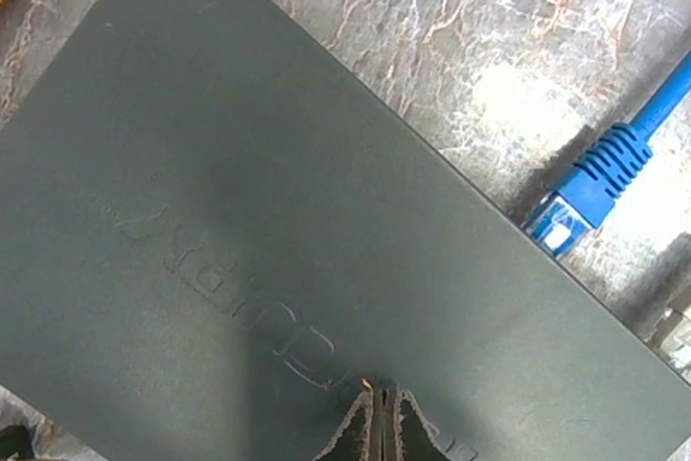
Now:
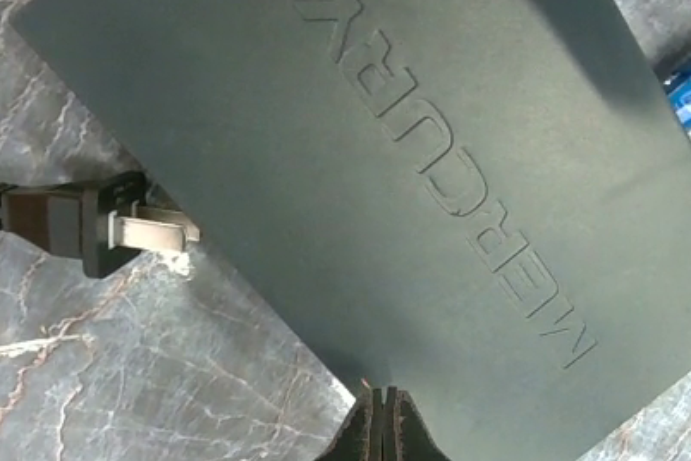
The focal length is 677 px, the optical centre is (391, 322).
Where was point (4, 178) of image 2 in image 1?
out of view
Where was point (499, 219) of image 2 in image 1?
hidden
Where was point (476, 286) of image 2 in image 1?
out of view
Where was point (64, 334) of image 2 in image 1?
out of view
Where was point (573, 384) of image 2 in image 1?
out of view
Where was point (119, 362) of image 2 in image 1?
out of view
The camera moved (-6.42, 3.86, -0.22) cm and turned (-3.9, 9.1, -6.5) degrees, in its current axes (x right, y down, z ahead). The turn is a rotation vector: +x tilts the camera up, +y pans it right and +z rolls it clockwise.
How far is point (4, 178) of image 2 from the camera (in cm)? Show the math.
Same point in image 1: out of view, so can't triangulate
Estimated depth ≈ 15.4 cm
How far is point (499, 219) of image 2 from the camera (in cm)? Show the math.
Same point in image 1: hidden, so can't triangulate
Estimated depth ≈ 15.3 cm
